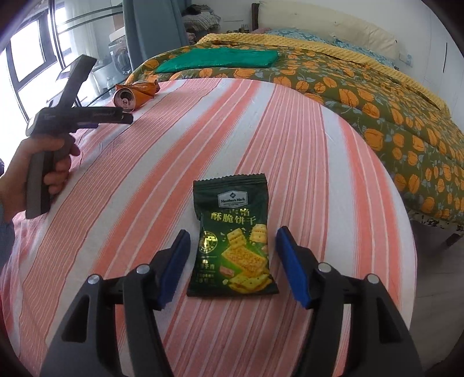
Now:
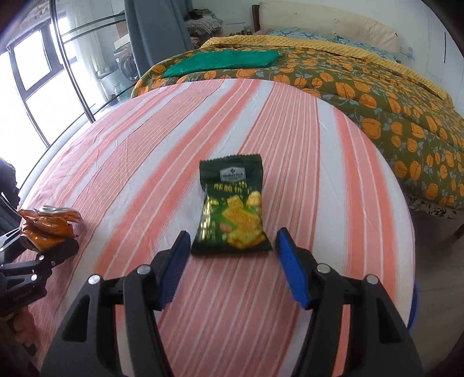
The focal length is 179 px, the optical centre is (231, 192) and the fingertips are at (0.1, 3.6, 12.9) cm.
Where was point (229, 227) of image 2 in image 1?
[231, 270]
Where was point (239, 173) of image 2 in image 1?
[241, 198]
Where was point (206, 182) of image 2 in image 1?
[201, 209]
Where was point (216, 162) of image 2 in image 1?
[213, 183]
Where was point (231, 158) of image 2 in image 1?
[230, 179]
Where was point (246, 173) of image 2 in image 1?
[249, 198]
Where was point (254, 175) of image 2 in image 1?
[258, 199]
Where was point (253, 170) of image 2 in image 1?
[257, 193]
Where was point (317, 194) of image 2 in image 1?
[326, 217]
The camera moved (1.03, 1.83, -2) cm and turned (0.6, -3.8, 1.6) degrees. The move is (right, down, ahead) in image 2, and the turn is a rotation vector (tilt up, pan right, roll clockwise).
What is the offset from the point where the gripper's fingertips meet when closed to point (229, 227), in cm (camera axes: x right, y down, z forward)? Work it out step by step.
In image 1: (231, 270)
Lens distortion: too large to triangulate
Depth by eye ≈ 11.1 cm
Right of the camera = (x - centre x) · depth / focal length = (229 - 231) · 11.1 / 179 = -0.1 cm
Down from the camera = (y - centre y) · depth / focal length = (227 - 192) · 11.1 / 179 = 2.2 cm
From the fingertips = (right, down, depth) - fingertips = (-0.1, 2.2, 11.1) - (0.1, 3.6, 12.9) = (-0.2, -1.4, -1.8) cm
Between the fingers? no
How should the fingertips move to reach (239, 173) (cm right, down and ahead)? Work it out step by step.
In image 1: (241, 198)
Lens distortion: small
Corrected for the turn = (241, 198) rotated by (-0.6, 3.8, -1.6) degrees = (253, 199)
Parallax in y = 199 - 173 = 26 px
Pixels from centre = 199 - 192 = 7 px
Depth = (focal length · move down - pixels from centre · move ahead) / parallax = (179 · 1.83 - 7 · (-2)) / 26 = (327.57 - (-14)) / 26 = 341.57 / 26 = 13.1 cm
Right of the camera = (x - centre x) · depth / focal length = (239 - 231) · 13.1 / 179 = 0.6 cm
Down from the camera = (y - centre y) · depth / focal length = (173 - 192) · 13.1 / 179 = -1.4 cm
From the fingertips = (right, down, depth) - fingertips = (0.6, -1.4, 13.1) - (0.1, 3.6, 12.9) = (0.5, -5.0, 0.2) cm
Between the fingers? no
